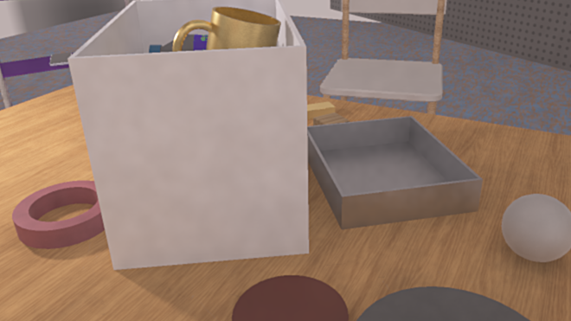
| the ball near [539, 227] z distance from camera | 47cm |
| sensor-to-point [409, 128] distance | 75cm |
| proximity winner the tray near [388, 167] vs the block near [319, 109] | The tray |
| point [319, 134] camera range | 72cm |
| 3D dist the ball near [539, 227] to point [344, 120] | 33cm |
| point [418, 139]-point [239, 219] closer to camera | Point [239, 219] |
